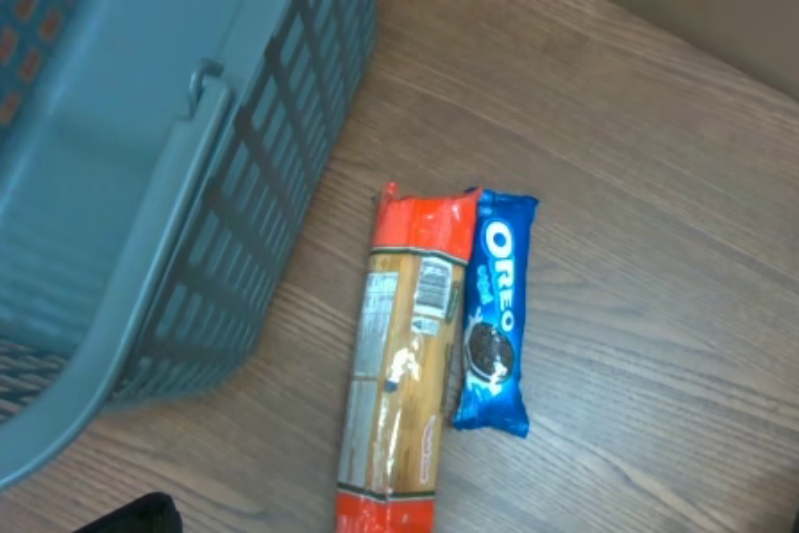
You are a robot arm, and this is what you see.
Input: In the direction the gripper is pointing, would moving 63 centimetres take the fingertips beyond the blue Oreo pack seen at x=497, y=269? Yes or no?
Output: Yes
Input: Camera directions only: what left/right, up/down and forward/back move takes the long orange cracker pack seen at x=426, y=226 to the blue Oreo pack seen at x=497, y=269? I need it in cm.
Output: right by 5.5; down by 3.2; forward by 0.9
